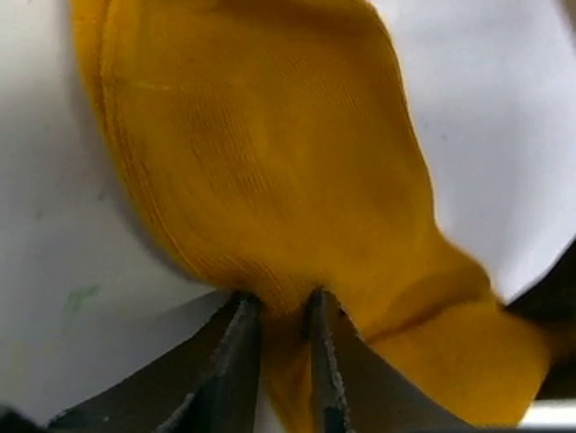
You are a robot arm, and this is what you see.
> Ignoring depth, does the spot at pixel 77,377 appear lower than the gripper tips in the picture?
yes
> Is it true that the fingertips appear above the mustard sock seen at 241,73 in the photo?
no
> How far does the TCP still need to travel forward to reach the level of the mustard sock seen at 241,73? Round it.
4 cm
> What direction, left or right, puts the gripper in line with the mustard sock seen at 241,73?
left
